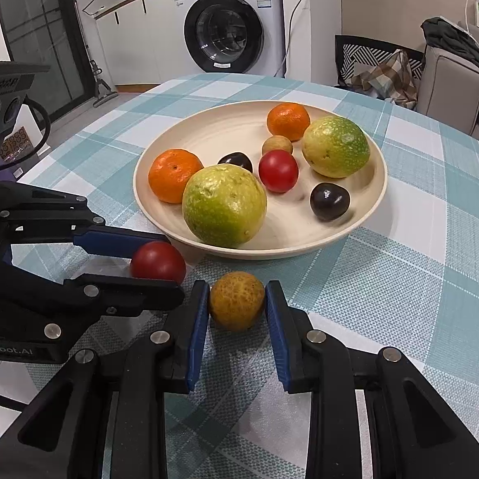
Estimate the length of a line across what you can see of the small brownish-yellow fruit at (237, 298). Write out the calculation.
Physical span ≈ 2.8 cm
Edge pixels: (237, 271), (237, 331)
Span in pixels = 331 - 271 = 60 px
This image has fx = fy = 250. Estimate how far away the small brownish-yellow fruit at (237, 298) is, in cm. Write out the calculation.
Depth = focal length × physical span / span in pixels = 250 × 2.8 / 60 = 11.7 cm
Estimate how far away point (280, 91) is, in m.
0.336
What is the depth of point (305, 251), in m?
0.126
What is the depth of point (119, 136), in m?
0.301
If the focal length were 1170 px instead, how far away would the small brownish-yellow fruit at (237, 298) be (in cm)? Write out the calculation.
Depth = focal length × physical span / span in pixels = 1170 × 2.8 / 60 = 54.6 cm
